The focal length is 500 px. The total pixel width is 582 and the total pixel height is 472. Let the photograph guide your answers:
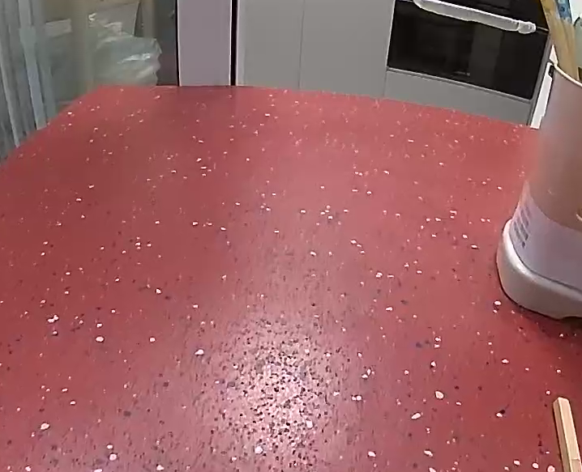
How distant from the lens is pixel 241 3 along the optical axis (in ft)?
1.907

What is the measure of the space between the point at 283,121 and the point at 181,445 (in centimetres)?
36.1

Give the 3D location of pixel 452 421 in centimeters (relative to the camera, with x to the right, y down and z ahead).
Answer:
(6.9, 7.6, 19.3)

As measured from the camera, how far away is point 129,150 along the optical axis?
16.50 inches

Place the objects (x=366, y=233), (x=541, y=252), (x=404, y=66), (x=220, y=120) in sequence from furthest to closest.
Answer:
(x=404, y=66)
(x=220, y=120)
(x=366, y=233)
(x=541, y=252)

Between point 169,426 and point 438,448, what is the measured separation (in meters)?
0.110

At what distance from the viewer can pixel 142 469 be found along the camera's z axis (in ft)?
0.552

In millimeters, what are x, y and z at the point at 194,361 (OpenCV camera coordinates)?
(-44, 55, 216)

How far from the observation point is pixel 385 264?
0.286m

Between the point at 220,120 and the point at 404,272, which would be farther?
the point at 220,120

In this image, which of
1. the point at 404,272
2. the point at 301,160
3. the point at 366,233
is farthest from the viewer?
the point at 301,160

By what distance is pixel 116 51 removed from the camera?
751mm

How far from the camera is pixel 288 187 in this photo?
14.14 inches

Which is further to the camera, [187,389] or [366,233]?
[366,233]

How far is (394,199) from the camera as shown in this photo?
0.355 meters

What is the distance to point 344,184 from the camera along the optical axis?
1.208 feet

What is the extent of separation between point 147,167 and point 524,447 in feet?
1.073

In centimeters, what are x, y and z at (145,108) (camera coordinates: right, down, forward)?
(-15.4, -14.6, 52.0)

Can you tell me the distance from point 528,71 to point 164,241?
187.3 centimetres

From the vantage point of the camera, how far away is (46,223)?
31.8 centimetres

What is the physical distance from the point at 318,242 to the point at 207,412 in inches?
5.42

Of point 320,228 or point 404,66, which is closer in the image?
point 320,228

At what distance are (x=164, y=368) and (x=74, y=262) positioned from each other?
0.357ft
